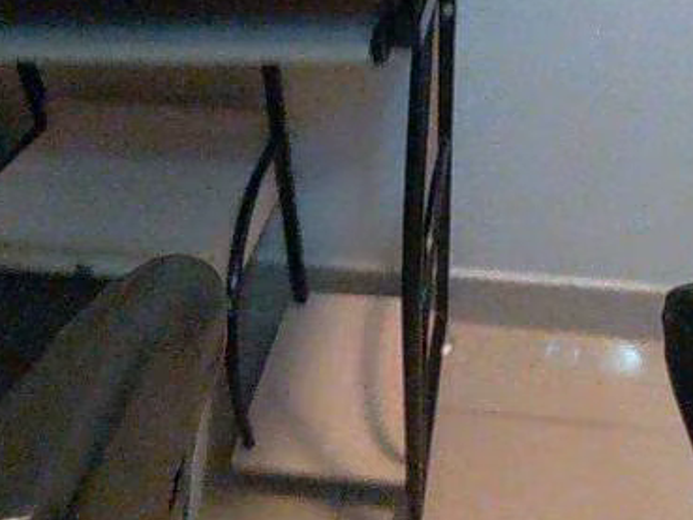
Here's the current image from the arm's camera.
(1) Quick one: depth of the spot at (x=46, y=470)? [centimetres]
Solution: 6.3 centimetres
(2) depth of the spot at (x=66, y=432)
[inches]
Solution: 2.6 inches
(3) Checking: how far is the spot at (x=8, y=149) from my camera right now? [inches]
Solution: 43.8 inches
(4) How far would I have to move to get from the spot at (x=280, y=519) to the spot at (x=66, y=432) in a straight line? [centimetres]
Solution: 94.5 centimetres
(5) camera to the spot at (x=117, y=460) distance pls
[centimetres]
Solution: 6.8 centimetres
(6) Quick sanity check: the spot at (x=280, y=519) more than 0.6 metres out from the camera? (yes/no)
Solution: yes
